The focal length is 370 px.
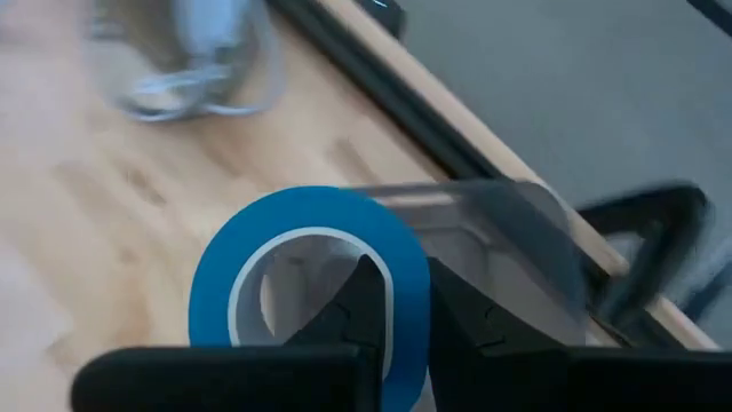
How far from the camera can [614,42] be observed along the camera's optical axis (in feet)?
3.799

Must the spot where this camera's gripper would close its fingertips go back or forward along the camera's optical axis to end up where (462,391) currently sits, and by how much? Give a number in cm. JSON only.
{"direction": "back", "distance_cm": 4.3}

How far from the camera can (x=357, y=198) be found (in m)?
0.092

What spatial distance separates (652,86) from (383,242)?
141.9cm

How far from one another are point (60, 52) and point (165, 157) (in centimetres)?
10.8

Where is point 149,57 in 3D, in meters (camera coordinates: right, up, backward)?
(-0.133, 0.092, -0.227)

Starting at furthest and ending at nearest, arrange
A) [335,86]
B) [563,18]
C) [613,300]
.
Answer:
[563,18] → [335,86] → [613,300]

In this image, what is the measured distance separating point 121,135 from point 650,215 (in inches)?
13.35

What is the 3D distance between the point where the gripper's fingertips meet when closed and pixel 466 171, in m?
0.143

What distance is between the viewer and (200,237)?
0.766ft

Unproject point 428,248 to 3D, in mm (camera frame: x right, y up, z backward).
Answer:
(39, -26, -234)

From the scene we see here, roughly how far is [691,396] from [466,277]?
19.7cm

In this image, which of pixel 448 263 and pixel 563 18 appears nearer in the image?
pixel 448 263

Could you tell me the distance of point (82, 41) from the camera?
25.5 cm

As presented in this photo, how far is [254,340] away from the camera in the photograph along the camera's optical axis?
9.9 cm

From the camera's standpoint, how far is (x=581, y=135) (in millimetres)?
1102

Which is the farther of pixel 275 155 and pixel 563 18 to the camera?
pixel 563 18

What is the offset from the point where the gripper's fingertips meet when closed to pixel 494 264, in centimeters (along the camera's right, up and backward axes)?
(6.9, -1.7, -12.2)

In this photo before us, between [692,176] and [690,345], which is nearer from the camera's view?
[690,345]

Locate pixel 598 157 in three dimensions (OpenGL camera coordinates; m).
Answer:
(0.684, 0.149, -1.093)

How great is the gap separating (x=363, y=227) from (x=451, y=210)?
0.157 metres

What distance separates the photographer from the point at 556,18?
1166 millimetres

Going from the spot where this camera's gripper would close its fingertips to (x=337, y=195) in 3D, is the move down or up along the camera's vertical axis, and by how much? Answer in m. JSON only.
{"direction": "up", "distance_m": 0.022}

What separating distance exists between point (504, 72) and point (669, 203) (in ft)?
3.376

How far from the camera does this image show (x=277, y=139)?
9.71 inches

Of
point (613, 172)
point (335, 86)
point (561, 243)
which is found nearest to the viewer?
point (561, 243)

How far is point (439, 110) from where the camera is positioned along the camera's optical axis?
0.237 m
